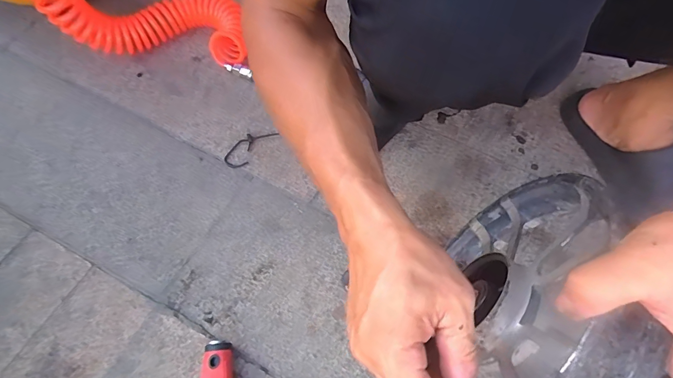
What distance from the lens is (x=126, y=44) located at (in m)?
0.534

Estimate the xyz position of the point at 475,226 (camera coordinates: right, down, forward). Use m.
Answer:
(0.161, 0.044, 0.420)

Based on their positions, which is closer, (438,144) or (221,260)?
(221,260)

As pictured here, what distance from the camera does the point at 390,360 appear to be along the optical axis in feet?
0.615

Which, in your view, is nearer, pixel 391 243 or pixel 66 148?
pixel 391 243

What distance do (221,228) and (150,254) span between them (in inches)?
3.60

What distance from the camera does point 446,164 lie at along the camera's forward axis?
53.8 cm

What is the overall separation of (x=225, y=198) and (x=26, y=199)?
9.85 inches

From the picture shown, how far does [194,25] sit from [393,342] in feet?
1.936

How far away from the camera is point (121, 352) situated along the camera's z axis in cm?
40.8

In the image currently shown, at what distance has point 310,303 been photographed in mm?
443

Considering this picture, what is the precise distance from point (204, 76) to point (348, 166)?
0.435 m

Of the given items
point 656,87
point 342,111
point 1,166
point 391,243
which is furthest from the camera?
point 1,166

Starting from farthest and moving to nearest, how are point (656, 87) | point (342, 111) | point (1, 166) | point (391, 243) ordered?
1. point (1, 166)
2. point (656, 87)
3. point (342, 111)
4. point (391, 243)

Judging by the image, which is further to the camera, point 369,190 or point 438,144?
point 438,144

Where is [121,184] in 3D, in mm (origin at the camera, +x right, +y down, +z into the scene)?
(-295, -6, 495)

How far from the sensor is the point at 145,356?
1.338ft

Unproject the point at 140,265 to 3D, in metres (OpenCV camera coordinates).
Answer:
(-0.244, 0.095, 0.450)

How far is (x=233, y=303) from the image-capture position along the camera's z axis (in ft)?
1.438

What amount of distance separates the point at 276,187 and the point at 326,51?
26.1 centimetres

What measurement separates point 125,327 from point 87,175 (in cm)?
21.8

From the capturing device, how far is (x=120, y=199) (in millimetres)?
485

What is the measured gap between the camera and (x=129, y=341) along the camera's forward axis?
16.26 inches
